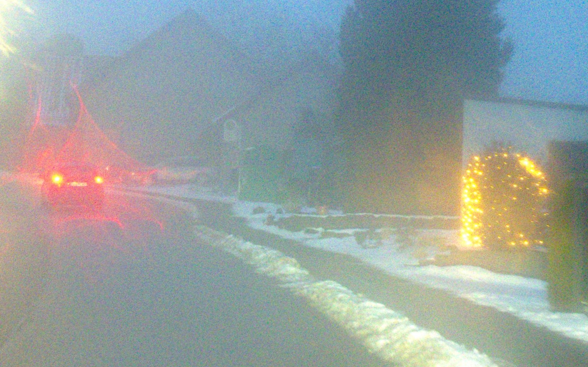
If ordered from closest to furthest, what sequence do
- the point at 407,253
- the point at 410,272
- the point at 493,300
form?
the point at 493,300, the point at 410,272, the point at 407,253

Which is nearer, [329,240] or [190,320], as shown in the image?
[190,320]

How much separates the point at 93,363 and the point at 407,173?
2837 centimetres

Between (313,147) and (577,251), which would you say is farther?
(313,147)

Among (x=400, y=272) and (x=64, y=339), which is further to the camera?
(x=400, y=272)

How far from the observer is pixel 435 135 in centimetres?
3900

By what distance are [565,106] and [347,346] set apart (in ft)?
71.8

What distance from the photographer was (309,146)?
52.9 metres

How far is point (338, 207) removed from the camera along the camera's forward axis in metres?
31.4

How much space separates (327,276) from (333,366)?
8.82 m

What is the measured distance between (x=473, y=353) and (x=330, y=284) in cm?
633

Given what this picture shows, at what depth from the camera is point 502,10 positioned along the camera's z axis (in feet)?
127

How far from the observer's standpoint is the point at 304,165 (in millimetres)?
52593

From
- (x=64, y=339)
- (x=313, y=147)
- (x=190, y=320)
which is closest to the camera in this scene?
(x=64, y=339)

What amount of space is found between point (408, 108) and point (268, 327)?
25685 millimetres

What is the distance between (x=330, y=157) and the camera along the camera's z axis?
53.1 meters

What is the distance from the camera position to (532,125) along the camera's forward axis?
33864 millimetres

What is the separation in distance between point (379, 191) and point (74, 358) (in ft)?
93.3

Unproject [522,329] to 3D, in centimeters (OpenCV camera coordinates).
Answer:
(225, 143, 1421)

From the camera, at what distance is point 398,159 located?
129 feet

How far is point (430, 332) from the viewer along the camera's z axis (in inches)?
487

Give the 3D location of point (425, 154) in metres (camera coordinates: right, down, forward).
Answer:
(3.59, -0.77, 39.28)

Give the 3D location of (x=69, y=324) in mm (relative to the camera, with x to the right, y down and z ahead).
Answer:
(-2238, 1402, 14287)
